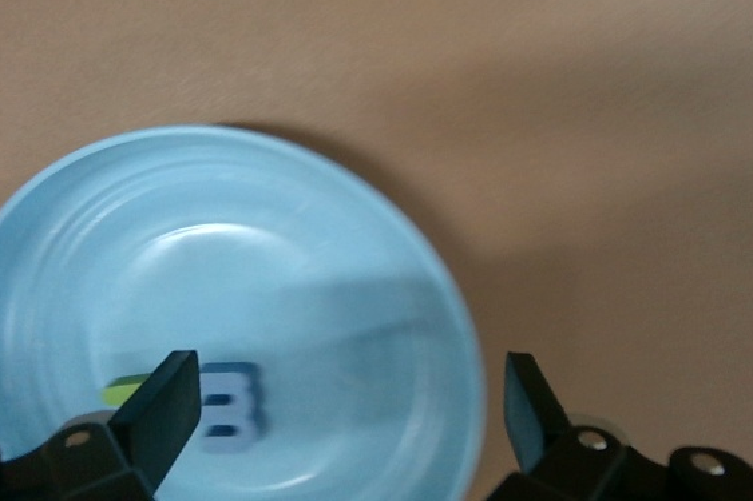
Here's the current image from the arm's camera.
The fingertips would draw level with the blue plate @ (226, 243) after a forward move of 43 mm.
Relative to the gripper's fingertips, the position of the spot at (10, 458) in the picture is lower.
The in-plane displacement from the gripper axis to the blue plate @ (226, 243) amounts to 52 mm left and 36 mm up.
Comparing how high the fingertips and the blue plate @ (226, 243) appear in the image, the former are lower.
